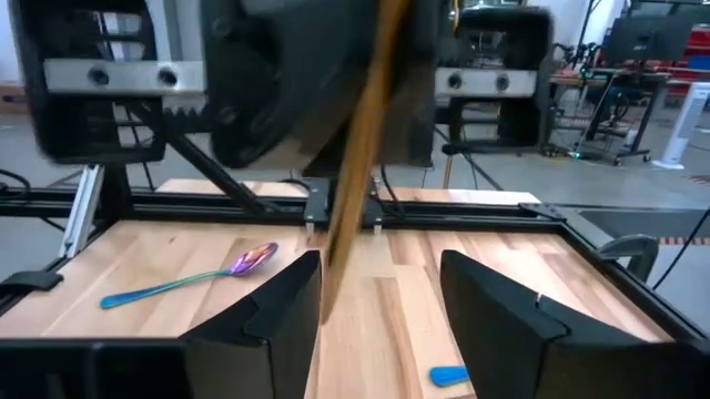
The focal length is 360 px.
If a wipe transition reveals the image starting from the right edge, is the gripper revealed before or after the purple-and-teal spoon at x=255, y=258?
before
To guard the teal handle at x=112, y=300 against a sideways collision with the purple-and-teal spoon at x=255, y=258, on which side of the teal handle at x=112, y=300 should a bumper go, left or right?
right
